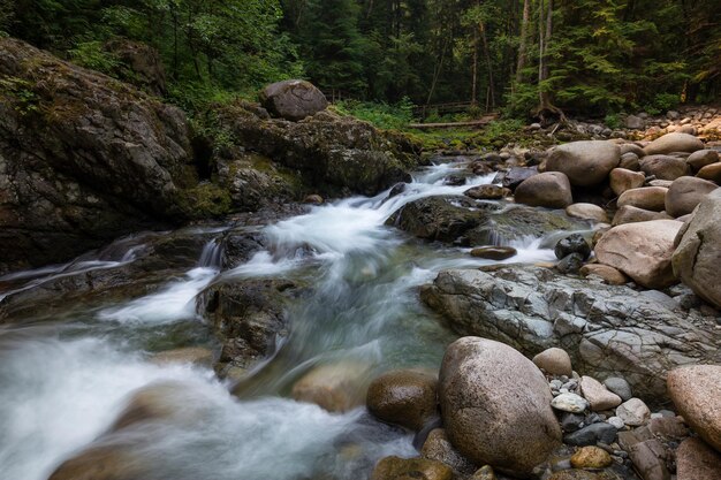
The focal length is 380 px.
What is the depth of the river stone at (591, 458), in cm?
249.0
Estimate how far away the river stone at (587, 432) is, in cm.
266.4
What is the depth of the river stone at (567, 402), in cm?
285.7
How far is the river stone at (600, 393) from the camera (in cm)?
293.6
